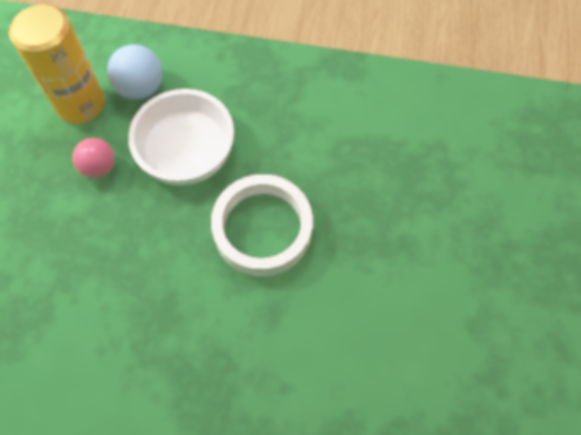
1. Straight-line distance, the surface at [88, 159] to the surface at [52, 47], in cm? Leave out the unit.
11.4
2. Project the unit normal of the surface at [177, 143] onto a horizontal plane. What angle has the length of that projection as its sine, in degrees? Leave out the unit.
0
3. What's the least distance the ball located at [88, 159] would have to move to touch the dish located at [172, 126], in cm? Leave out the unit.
1.9
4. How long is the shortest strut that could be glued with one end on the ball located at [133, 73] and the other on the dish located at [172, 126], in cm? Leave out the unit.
1.3
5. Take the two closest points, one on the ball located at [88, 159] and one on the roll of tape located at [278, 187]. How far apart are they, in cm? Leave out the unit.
11.5
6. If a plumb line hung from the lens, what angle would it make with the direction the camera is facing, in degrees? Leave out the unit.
22
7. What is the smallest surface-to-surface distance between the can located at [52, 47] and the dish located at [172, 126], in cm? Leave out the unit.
5.0
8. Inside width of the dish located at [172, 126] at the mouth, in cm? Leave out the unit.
9.4
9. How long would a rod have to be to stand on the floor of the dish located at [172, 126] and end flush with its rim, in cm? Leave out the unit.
2.5
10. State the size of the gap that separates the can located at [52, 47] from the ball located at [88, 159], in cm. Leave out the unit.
3.5
